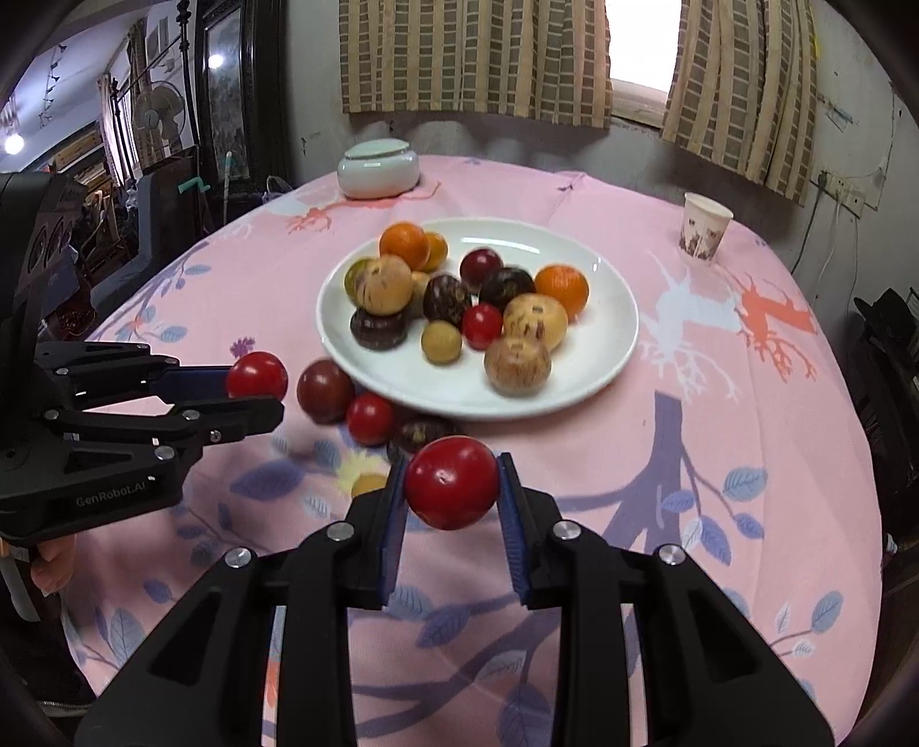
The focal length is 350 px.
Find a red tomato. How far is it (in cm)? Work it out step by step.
Pixel: (451, 483)
Endpoints: (418, 516), (487, 447)
Span in pixels = √((487 - 418)² + (516 - 447)²) = 98 px
True span ≈ 3.1 cm
Distance from the camera = focal length × true span / span in pixels = 350 × 3.1 / 98 = 11.1 cm
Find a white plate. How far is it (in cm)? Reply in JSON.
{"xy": [598, 346], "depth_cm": 25.2}
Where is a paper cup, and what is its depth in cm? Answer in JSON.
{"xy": [706, 219], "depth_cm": 32.4}
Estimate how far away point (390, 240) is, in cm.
27.3
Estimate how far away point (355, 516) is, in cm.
8.5
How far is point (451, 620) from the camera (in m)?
0.140
